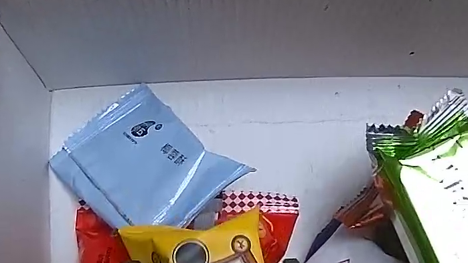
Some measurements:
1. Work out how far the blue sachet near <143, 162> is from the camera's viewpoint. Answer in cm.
20.8
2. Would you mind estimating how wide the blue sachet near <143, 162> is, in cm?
5.3
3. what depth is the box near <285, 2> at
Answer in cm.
18.4
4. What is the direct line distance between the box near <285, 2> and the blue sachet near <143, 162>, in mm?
87
